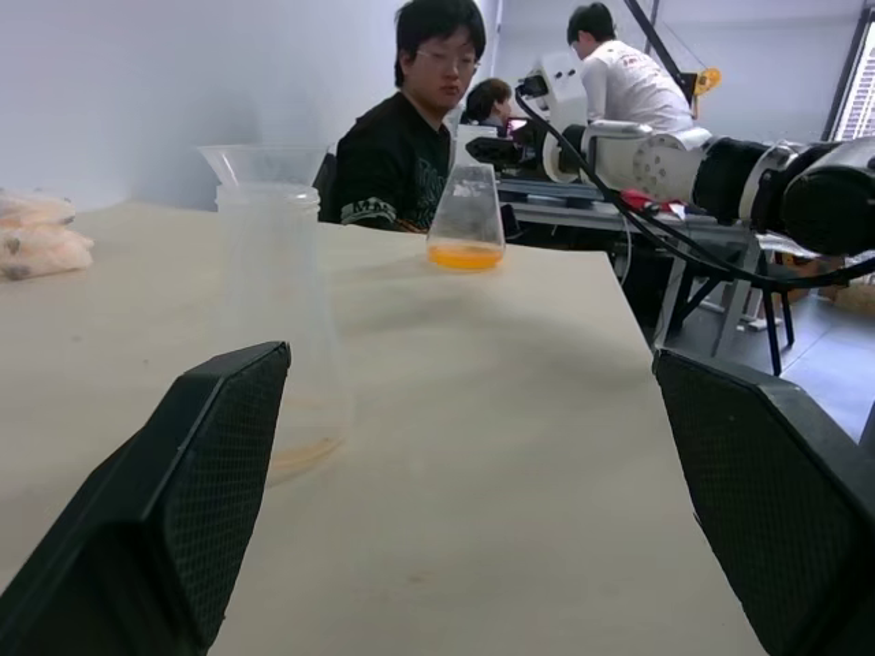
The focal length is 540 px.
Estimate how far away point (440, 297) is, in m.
0.525
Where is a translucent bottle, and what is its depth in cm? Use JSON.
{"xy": [466, 235], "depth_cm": 57.1}
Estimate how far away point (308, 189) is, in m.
0.220
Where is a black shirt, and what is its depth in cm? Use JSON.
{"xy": [393, 157], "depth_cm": 98.1}
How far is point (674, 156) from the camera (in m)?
0.410
